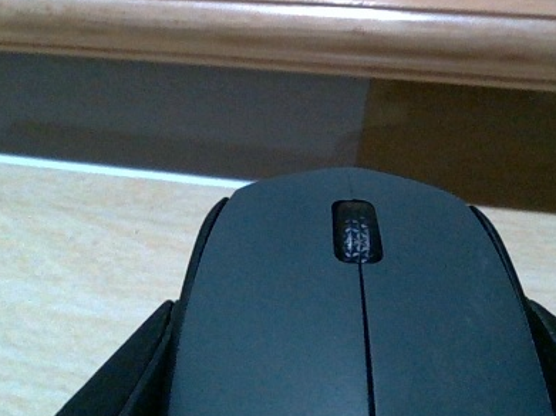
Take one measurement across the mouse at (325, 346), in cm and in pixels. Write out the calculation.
True size ≈ 5.5 cm
Edges: (174, 346), (533, 346)
Size in the image = 533 - 174 = 359 px
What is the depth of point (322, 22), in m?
0.16
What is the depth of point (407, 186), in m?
0.11
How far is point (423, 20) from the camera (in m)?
0.16
